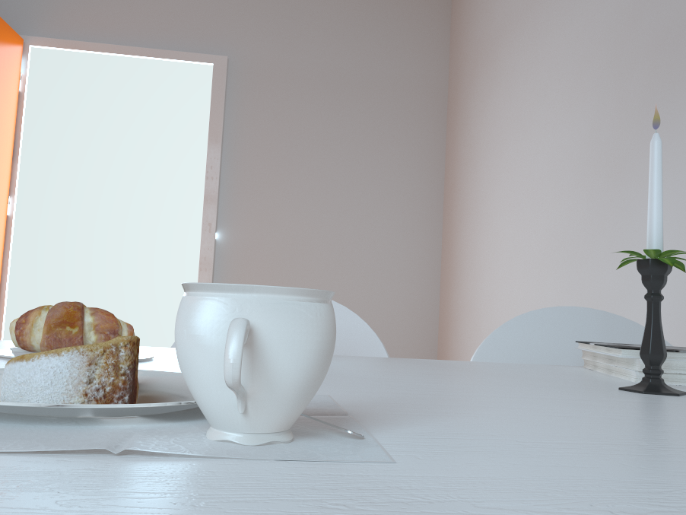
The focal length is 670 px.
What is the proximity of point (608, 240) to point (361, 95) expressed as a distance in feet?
6.08

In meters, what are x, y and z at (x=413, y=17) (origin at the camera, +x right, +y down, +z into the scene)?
(0.36, -1.23, 3.45)

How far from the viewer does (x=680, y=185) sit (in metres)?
1.53

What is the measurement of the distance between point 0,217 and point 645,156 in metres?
2.62

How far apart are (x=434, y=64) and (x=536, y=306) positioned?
168 centimetres

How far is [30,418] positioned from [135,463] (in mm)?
109

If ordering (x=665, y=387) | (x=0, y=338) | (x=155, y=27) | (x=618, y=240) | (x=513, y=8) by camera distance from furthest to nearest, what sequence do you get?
1. (x=155, y=27)
2. (x=0, y=338)
3. (x=513, y=8)
4. (x=618, y=240)
5. (x=665, y=387)

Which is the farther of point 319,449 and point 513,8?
point 513,8

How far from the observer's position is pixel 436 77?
136 inches

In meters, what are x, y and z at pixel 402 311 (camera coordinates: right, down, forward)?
(0.29, 0.27, 3.33)

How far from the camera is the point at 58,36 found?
3192 mm

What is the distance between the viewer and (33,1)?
10.5 ft

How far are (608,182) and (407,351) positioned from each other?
1673mm

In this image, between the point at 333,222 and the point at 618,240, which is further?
the point at 333,222

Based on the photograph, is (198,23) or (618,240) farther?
(198,23)

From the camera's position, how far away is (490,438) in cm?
35

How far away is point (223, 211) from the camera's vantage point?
3.24 metres

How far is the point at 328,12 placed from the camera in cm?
339

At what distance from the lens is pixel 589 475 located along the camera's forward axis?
0.91 ft

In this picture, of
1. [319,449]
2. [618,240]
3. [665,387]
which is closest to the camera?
[319,449]

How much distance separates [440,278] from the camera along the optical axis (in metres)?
3.36

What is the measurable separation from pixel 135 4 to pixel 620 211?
99.9 inches

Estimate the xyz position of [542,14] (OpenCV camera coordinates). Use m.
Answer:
(0.69, -0.84, 2.34)
